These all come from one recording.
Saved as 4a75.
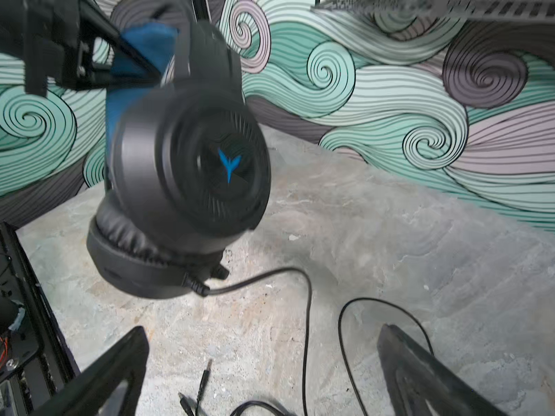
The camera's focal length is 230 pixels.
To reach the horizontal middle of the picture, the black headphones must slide right.
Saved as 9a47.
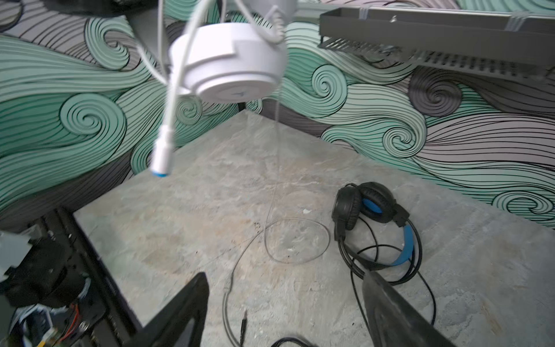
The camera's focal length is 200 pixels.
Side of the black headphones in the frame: right.
